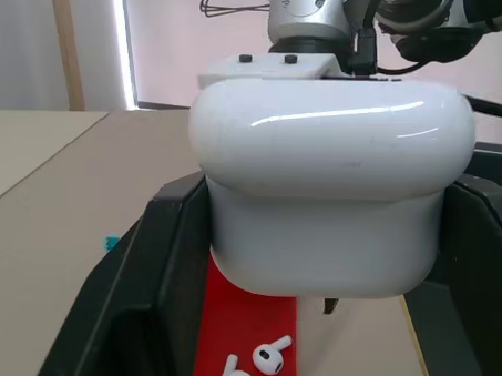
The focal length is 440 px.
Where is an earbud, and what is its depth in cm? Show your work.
Position in the image: (268, 359)
Edge pixels: (270, 344), (279, 370)
Apparent span = √((279 − 270)² + (370 − 344)²) = 28 px
Actual span ≈ 1.5 cm
Depth = focal length × actual span ÷ apparent span = 440 × 1.5 ÷ 28 = 23.6 cm
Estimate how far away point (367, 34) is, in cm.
24.6
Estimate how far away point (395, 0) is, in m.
0.287
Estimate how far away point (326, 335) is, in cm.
27.8
